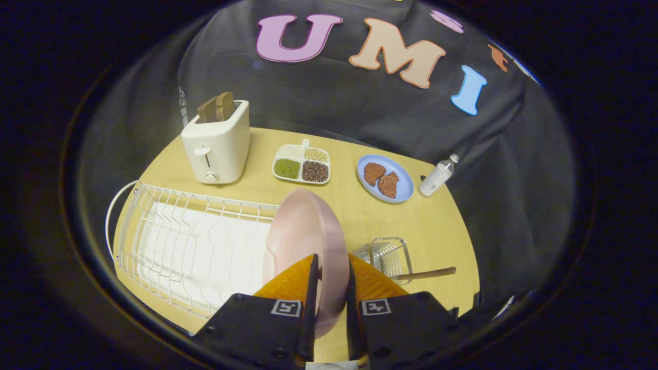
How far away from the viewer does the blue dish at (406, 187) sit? 51.6 centimeters.
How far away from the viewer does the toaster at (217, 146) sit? 27.2 centimeters.
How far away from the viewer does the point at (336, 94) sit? 56.2 centimeters.
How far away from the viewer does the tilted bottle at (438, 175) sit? 46.3 centimeters.
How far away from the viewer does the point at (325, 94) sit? 56.2 centimeters.
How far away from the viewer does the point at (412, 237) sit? 41.1 centimeters.
